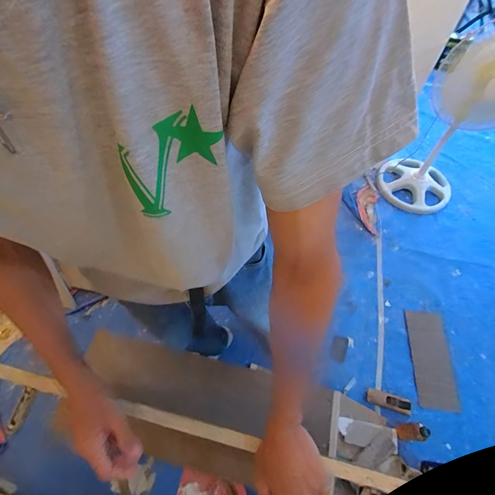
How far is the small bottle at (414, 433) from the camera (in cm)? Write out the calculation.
Opposite edges: (395, 432), (430, 432)
True size across the view: about 12.6 cm
Size in the image = 430 - 395 = 35 px
Focal length: about 290 px
Depth = focal length * true size / size in the image = 290 * 12.6 / 35 = 104.4 cm
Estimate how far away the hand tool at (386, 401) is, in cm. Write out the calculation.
Opposite edges: (366, 394), (411, 408)
True size across the view: about 18.8 cm
Size in the image = sqrt((411 - 366)^2 + (408 - 394)^2) = 47 px
Depth = focal length * true size / size in the image = 290 * 18.8 / 47 = 116.0 cm
